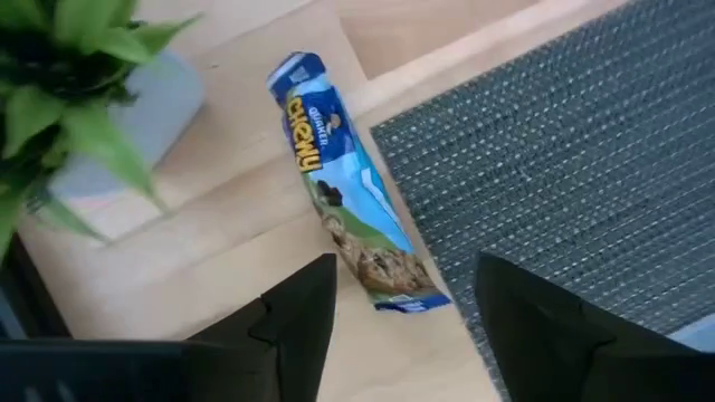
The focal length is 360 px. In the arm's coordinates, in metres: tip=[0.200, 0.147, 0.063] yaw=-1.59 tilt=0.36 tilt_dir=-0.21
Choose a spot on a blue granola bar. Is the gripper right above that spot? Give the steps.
Blue granola bar: pixel (352, 228)
Where the gripper would land: (376, 248)
Error right in the picture ≈ -0.010 m
Error up in the picture ≈ 0.009 m
Picture right, in the arm's axes = (cos(yaw), sin(yaw)) = (cos(-1.59), sin(-1.59)) = (-0.019, -1.000)
Picture up, in the arm's axes = (-sin(yaw), cos(yaw)) = (1.000, -0.019)
Move = error right · picture right + error up · picture up = -0.010 · (-0.019, -1.000) + 0.009 · (1.000, -0.019) = (0.009, 0.010) m
Goal = tip + move = (0.200, 0.147) + (0.009, 0.010) = (0.209, 0.157) m
Distance to move = √(0.009² + 0.010²) = 0.013 m
Lined up (within 0.02 m)? 0.013 < 0.02, so yes
